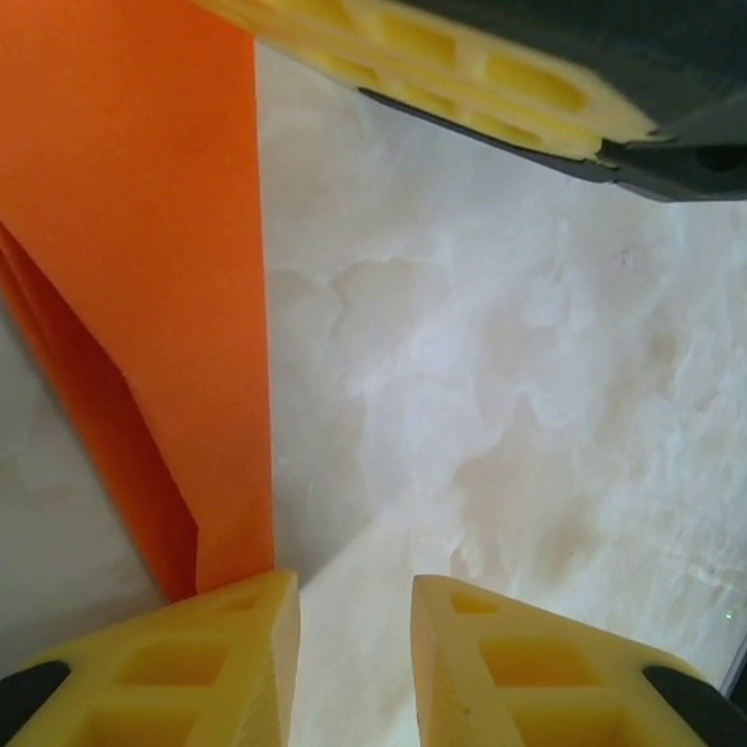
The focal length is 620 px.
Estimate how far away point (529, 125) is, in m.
0.069
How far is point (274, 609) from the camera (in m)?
0.077
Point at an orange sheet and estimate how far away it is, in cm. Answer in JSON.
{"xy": [84, 128], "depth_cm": 7.1}
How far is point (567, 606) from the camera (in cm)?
16.3
